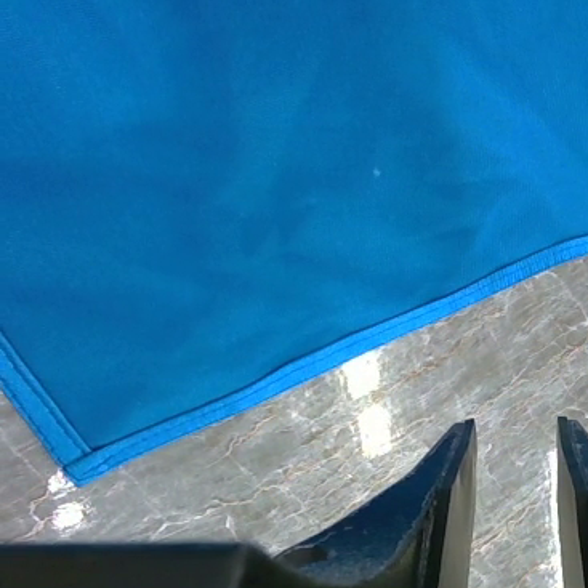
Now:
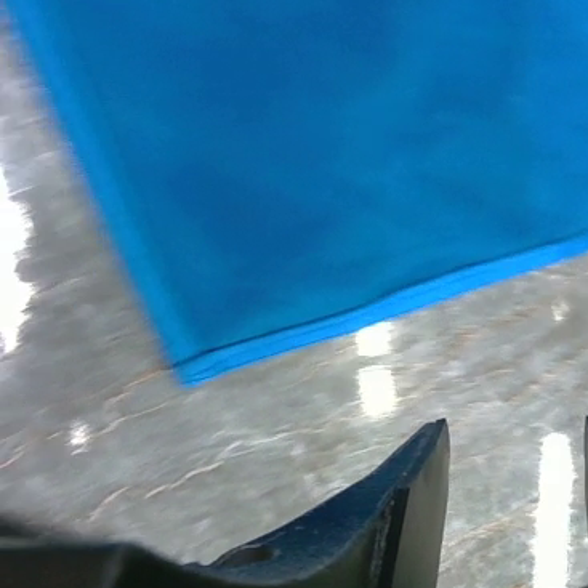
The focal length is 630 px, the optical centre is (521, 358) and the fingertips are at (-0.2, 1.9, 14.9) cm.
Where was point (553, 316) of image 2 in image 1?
[465, 361]
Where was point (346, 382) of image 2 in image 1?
[269, 451]
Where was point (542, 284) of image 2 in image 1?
[448, 333]
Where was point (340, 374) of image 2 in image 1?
[261, 445]
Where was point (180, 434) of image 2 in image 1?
[110, 525]
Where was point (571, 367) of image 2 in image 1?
[494, 406]
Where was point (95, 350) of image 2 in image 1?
[11, 459]
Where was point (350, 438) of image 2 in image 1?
[280, 503]
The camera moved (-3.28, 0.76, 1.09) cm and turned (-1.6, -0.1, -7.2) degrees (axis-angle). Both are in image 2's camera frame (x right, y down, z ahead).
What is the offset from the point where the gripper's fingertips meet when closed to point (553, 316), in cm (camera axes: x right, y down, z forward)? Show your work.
Match in image 1: (465, 361)
Lens distortion: small
Without the rotation = (465, 361) rotated by (1.6, 0.1, 7.2) degrees = (467, 336)
Parallax in x = 467 - 553 = -86 px
Pixels from centre = 467 - 521 = -54 px
Depth = (focal length * move right - pixels from centre * move ahead) / parallax = (630 * (-3.28) - (-54) * 1.09) / (-86) = (-2066.4 - (-58.86)) / (-86) = -2007.54 / (-86) = 23.3 cm
Right of the camera = (x - centre x) * depth / focal length = (553 - 521) * 23.3 / 630 = 1.2 cm
Down from the camera = (y - centre y) * depth / focal length = (316 - 358) * 23.3 / 630 = -1.6 cm
From the fingertips = (right, down, depth) - fingertips = (1.2, -1.6, 23.3) - (-0.2, 1.9, 14.9) = (1.4, -3.5, 8.4) cm
Would closing now pinch that exact spot? no
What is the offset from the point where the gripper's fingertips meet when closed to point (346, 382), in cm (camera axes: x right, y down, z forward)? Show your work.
Match in image 1: (269, 451)
Lens distortion: small
Without the rotation = (269, 451) rotated by (1.6, 0.1, 7.2) degrees = (263, 401)
Parallax in x = 263 - 346 = -83 px
Pixels from centre = 263 - 521 = -258 px
Depth = (focal length * move right - pixels from centre * move ahead) / parallax = (630 * (-3.28) - (-258) * 1.09) / (-83) = (-2066.4 - (-281.22)) / (-83) = -1785.18 / (-83) = 21.5 cm
Right of the camera = (x - centre x) * depth / focal length = (346 - 521) * 21.5 / 630 = -6.0 cm
Down from the camera = (y - centre y) * depth / focal length = (382 - 358) * 21.5 / 630 = 0.8 cm
From the fingertips = (right, down, depth) - fingertips = (-6.0, 0.8, 21.5) - (-0.2, 1.9, 14.9) = (-5.8, -1.1, 6.6) cm
Would closing now pinch that exact spot? no
